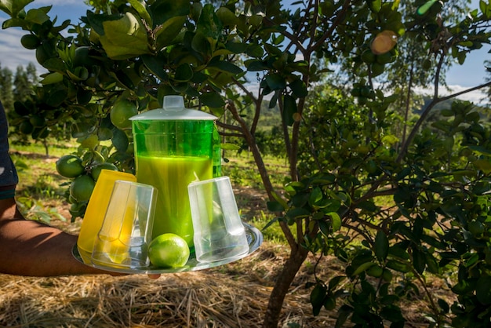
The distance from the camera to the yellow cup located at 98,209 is 32.2 inches.
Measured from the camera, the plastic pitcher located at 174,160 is 30.5 inches away.
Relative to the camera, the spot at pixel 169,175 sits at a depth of 30.6 inches.
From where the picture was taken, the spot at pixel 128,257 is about 29.0 inches away.
